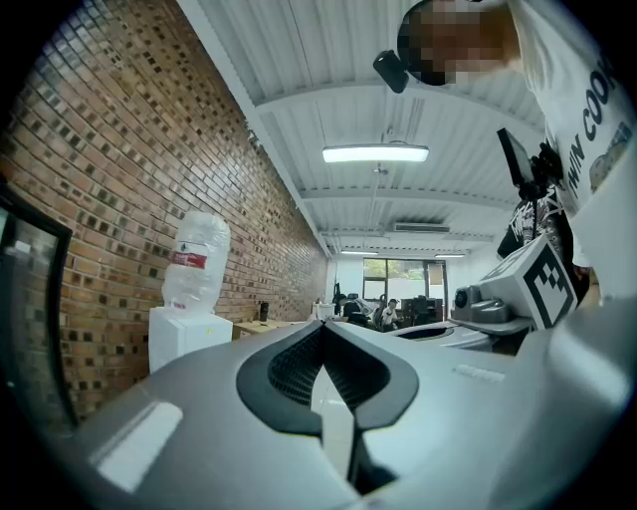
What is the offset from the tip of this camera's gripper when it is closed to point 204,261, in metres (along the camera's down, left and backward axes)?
(-0.017, 0.482, -0.415)

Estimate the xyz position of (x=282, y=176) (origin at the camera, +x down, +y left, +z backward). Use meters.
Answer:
(-1.000, 0.507, -1.830)

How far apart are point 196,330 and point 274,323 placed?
1018mm

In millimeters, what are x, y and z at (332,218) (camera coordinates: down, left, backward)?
(-833, -303, -3627)

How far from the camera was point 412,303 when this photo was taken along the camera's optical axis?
3800 millimetres

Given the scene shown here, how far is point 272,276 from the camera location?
177.1cm

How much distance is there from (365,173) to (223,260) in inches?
91.84

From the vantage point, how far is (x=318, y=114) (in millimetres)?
1353

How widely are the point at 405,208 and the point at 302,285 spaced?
104.91 inches

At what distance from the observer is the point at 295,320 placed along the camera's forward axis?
250.3 cm

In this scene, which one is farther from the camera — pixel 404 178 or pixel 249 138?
pixel 404 178

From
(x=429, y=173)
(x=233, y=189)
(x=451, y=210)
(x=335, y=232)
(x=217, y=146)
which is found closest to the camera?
(x=217, y=146)

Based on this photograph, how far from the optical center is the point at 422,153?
1220 mm

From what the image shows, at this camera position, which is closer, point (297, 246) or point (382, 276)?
point (297, 246)

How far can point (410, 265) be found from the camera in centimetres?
428.4

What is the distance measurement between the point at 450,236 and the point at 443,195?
2.019 metres

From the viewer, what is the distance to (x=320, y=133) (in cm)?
160.8

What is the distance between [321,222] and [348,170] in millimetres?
1788

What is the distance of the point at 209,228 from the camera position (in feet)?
1.811

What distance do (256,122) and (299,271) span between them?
7.327ft

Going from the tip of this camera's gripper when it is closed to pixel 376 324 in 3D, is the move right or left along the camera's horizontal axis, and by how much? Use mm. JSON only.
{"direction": "right", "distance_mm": 1077}

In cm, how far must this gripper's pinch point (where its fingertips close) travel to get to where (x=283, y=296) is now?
211.8

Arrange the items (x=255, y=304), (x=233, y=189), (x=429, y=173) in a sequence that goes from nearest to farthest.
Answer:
(x=233, y=189), (x=255, y=304), (x=429, y=173)

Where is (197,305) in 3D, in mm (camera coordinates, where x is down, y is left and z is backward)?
(214, 497, -490)

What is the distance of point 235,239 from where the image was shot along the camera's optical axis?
115.8 centimetres

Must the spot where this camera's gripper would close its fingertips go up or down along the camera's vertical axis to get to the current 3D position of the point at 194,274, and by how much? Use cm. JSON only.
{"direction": "down", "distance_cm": 3.3}

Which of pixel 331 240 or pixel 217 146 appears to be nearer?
pixel 217 146
